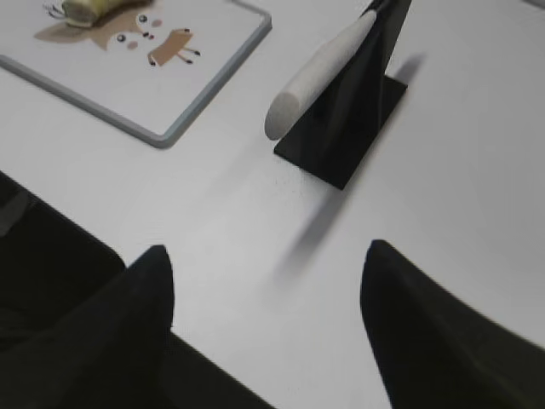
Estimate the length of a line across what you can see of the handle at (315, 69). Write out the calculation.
True size ~ 2.0 cm
Opposite edges: (307, 62), (330, 82)
Size in the image = sqrt((330 - 307)**2 + (82 - 62)**2) = 30 px
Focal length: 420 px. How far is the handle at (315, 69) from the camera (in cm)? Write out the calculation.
Distance = focal length * true size / size in the image = 420 * 2.0 / 30 = 28.0 cm
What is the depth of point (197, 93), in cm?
43.5
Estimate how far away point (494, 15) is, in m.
0.527
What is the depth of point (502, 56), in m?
0.492
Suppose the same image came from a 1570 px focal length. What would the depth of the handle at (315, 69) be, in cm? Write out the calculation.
Distance = focal length * true size / size in the image = 1570 * 2.0 / 30 = 104.7 cm
